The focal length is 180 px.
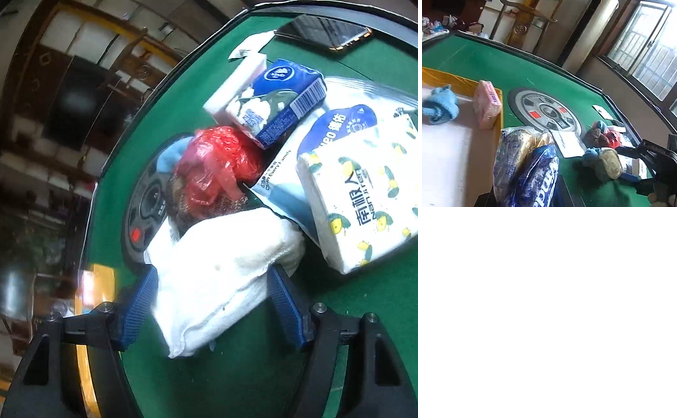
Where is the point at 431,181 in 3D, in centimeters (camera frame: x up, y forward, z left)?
(-8.5, 15.5, 13.6)

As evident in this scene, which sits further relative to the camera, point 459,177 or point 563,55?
point 563,55

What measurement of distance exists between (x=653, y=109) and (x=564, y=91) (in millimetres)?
1043

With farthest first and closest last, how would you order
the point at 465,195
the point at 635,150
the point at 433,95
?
the point at 635,150
the point at 433,95
the point at 465,195

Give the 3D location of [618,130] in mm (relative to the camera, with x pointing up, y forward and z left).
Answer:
(-70, 480, -201)

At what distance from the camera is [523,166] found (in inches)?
3.63

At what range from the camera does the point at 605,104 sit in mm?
829

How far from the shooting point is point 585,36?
212.1 cm

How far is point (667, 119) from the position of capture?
1.216 metres

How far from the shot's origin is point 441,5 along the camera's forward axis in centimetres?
185.5

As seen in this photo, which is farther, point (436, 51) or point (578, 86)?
point (578, 86)

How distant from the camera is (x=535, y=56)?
0.830m

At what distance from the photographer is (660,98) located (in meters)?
1.456

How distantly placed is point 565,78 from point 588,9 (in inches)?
64.61

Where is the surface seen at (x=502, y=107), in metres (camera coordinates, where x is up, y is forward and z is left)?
(-0.005, 0.276, 0.075)

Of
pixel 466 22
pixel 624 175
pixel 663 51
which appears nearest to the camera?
pixel 624 175

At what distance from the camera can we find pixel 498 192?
0.084 metres

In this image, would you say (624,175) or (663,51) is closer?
(624,175)

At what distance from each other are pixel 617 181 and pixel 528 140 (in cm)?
34.5

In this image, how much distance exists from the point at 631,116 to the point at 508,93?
4.554ft

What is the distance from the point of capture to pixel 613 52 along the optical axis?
2.305 meters

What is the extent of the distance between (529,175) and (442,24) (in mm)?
2645

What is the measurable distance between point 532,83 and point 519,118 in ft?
0.721
